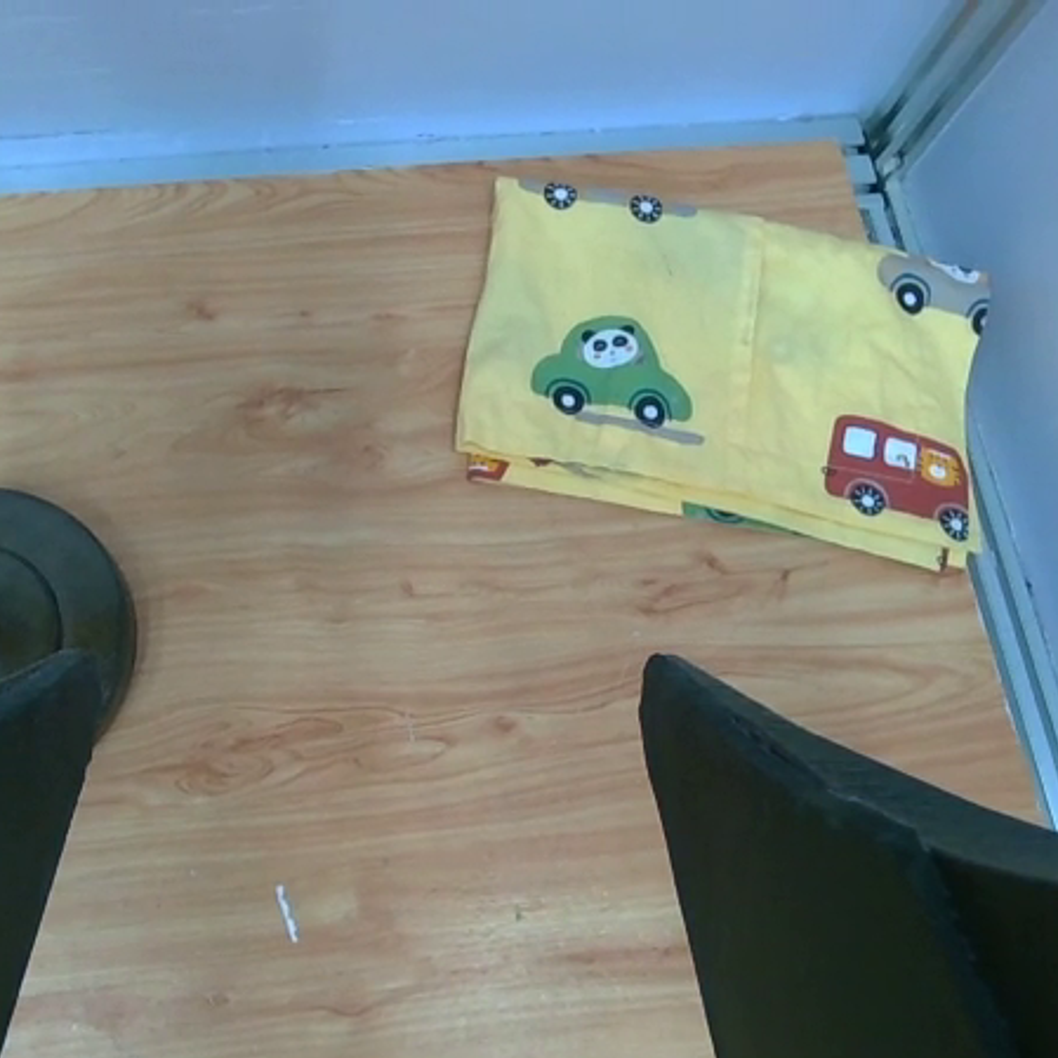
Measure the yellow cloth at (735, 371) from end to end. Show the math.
True size: about 28.0 cm
Endpoints: (477, 320), (962, 416)
Size in the image = sqrt((962 - 477)^2 + (416 - 320)^2) = 494 px
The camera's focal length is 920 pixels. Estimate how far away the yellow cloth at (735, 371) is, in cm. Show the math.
Distance = focal length * true size / size in the image = 920 * 28.0 / 494 = 52.1 cm
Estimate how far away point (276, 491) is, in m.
0.485
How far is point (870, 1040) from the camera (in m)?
0.079
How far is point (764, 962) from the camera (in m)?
0.102
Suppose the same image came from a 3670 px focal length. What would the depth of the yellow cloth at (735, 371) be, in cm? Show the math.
Distance = focal length * true size / size in the image = 3670 * 28.0 / 494 = 208.0 cm
